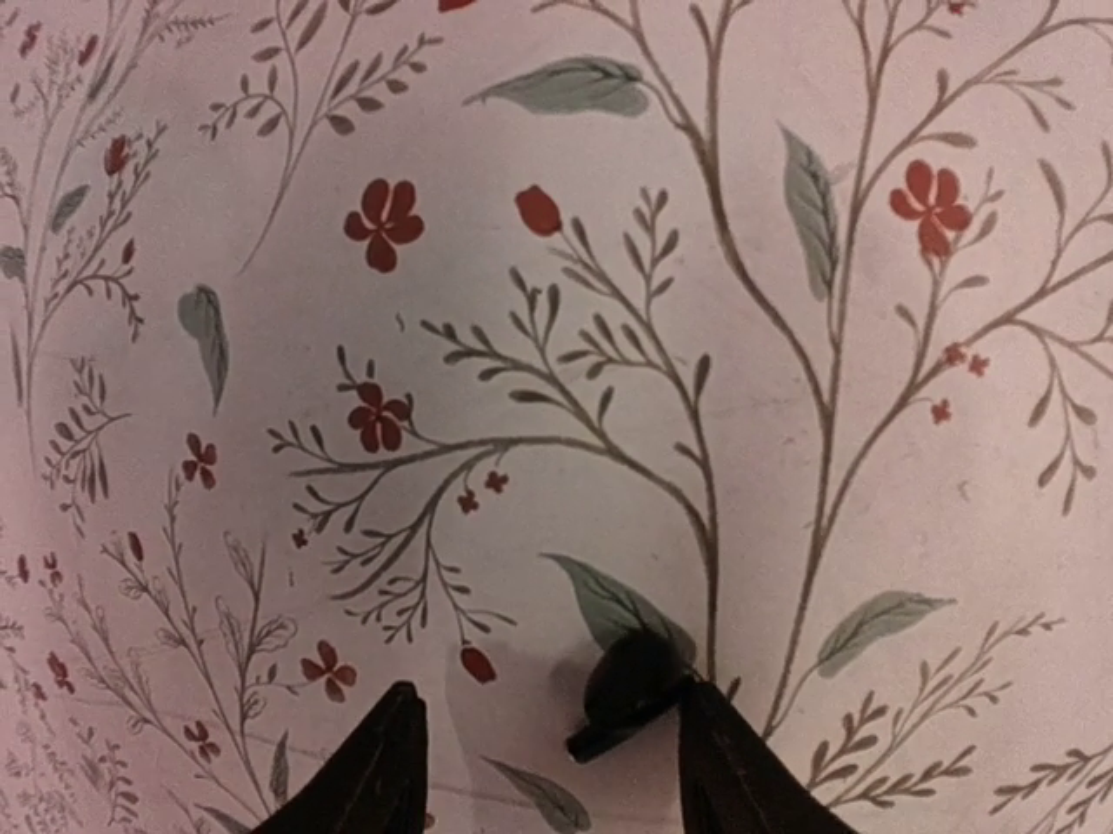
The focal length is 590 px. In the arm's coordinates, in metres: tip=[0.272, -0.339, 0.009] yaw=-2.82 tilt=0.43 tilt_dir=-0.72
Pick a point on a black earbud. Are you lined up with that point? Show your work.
Black earbud: at (639, 678)
Where the gripper would land: (563, 687)
Gap right in the image ≈ 0.013 m
Gap up in the image ≈ 0.005 m
Image right, in the arm's axes = (cos(yaw), sin(yaw)) = (cos(-2.82), sin(-2.82)) = (-0.949, -0.316)
Image up, in the arm's axes = (-sin(yaw), cos(yaw)) = (0.316, -0.949)
Move = gap right · image right + gap up · image up = 0.013 · (-0.949, -0.316) + 0.005 · (0.316, -0.949) = (-0.011, -0.009) m
Goal = tip + move = (0.272, -0.339) + (-0.011, -0.009) = (0.261, -0.348) m
Distance to move = √((-0.011)² + (-0.009)²) = 0.014 m
Lined up (within 0.02 m)? 0.014 < 0.02, so yes
